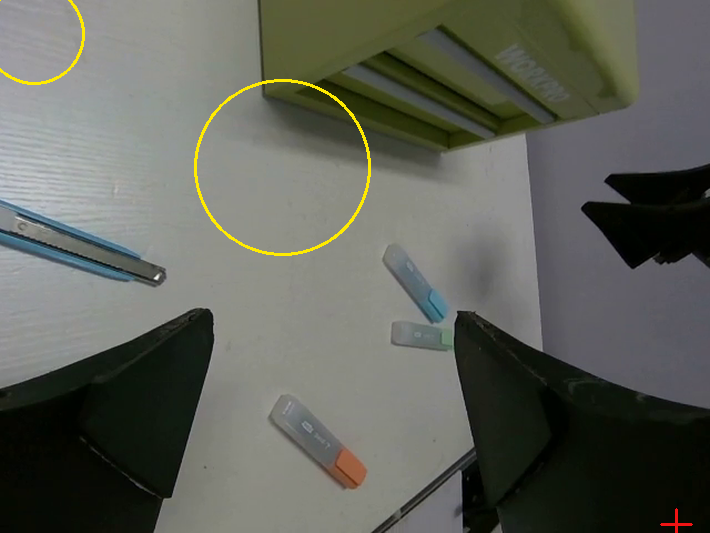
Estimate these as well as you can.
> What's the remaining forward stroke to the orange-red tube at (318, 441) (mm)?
34 mm
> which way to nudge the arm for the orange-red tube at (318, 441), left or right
left
